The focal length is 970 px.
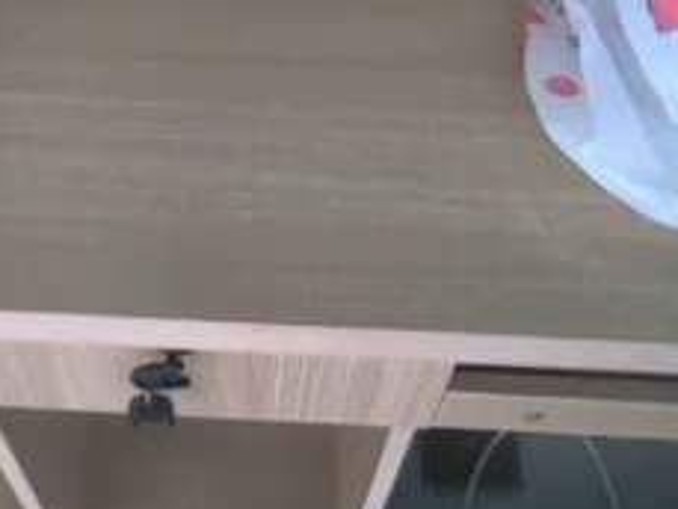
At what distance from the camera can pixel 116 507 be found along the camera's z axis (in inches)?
37.50

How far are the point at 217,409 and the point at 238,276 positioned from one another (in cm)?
12.3

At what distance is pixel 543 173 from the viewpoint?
0.50 meters

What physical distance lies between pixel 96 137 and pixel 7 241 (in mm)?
72

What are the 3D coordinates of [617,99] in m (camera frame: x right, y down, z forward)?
(0.124, -0.071, 0.471)

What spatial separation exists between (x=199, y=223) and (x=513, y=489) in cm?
76.6

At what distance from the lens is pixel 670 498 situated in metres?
1.15

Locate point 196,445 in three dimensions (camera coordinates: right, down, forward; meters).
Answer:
(-0.151, 0.197, 1.002)

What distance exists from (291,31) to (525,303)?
0.20m

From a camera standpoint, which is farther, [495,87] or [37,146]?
[495,87]

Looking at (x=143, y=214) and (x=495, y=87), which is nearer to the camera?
(x=143, y=214)

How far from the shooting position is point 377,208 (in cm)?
47.4

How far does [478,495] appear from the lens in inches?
44.04

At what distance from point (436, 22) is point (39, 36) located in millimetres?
215

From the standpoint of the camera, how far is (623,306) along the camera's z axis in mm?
459

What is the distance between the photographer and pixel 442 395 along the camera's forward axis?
533mm

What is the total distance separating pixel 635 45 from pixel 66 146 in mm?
271

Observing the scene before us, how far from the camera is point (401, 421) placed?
1.851ft

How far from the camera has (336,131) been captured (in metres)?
0.50

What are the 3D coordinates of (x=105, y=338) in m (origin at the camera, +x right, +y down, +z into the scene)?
(-0.108, 0.039, 0.439)
